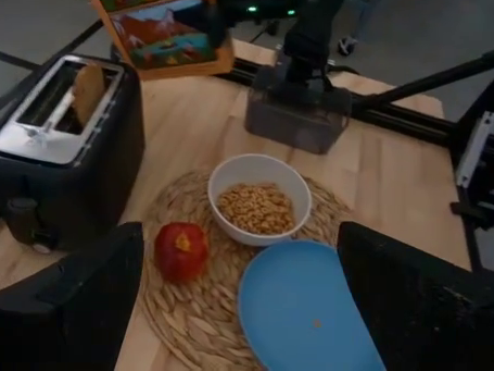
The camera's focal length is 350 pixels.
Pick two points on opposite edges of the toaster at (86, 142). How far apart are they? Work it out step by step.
Real size ≈ 25.2 cm
Edges: (7, 225), (139, 87)
Size in the image = √((139 − 7)² + (225 − 87)²) = 191 px
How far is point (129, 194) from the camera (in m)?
0.574
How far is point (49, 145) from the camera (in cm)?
39.1
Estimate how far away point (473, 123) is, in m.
0.720
